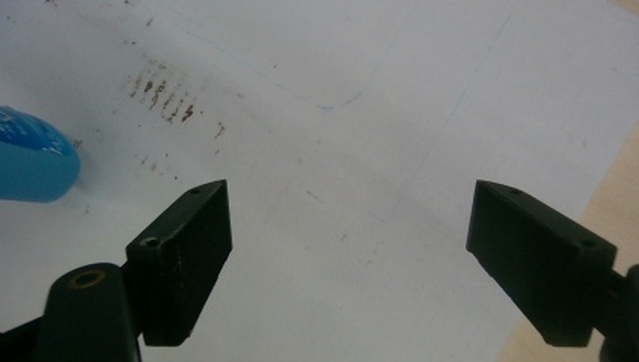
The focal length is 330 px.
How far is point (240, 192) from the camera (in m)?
0.269
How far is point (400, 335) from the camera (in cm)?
24.6
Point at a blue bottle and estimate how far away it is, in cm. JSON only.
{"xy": [35, 157], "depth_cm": 20.9}
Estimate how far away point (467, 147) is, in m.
0.259
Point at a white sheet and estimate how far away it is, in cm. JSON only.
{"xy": [362, 97], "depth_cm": 27.0}
